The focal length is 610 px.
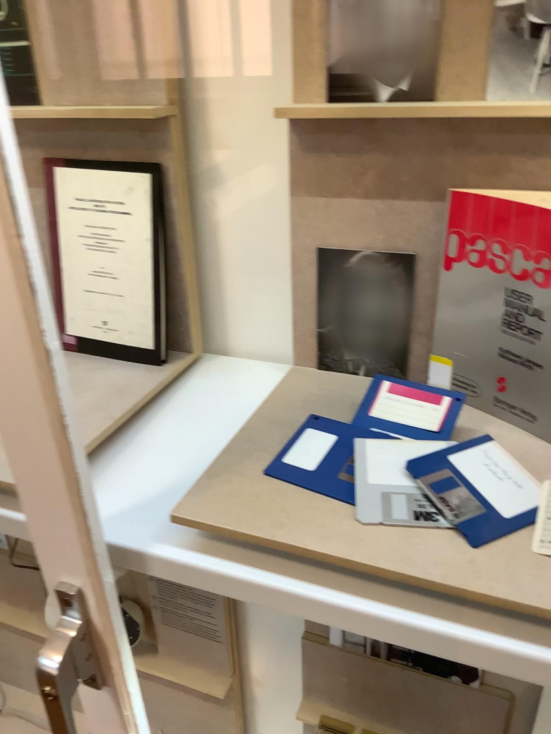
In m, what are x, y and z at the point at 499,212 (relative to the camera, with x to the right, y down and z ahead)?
(0.20, -0.13, 0.54)

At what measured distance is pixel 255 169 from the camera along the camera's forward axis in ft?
2.30

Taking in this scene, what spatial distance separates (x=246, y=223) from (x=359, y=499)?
0.38 metres

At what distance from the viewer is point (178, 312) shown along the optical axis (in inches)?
29.8

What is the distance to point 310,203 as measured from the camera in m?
0.65

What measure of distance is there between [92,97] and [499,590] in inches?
25.0

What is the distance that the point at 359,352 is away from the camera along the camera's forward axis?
70 centimetres

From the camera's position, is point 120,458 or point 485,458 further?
point 120,458

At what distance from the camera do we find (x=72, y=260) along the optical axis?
2.48 ft

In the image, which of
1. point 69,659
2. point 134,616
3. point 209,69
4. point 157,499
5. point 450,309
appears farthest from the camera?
point 134,616

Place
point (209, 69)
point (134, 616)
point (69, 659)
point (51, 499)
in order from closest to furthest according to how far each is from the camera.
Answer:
point (51, 499), point (69, 659), point (209, 69), point (134, 616)

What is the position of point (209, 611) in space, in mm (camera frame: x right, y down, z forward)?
(-111, 432, 1048)

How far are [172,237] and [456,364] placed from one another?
35 centimetres

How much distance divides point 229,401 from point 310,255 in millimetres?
191

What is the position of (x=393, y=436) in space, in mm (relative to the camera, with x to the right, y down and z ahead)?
(109, 70, 560)

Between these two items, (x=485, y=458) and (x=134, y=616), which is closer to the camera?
(x=485, y=458)

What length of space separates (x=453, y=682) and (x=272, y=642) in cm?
32

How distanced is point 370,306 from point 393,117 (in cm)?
20

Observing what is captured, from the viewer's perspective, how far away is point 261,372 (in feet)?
2.48

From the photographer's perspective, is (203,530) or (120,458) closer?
(203,530)

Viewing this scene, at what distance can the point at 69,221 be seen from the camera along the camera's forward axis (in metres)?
0.75

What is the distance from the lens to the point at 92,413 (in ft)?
2.05

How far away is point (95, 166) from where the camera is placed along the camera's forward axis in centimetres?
70
